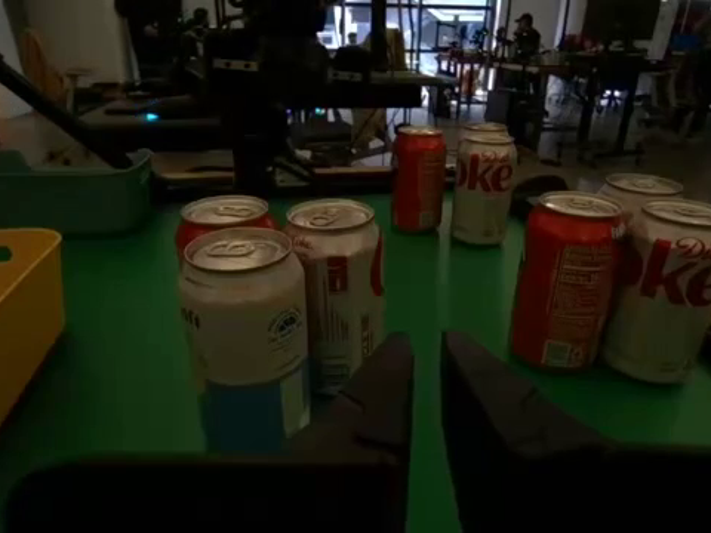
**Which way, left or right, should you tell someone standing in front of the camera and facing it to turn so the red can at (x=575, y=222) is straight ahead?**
Left

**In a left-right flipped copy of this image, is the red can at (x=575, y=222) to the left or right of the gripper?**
Left

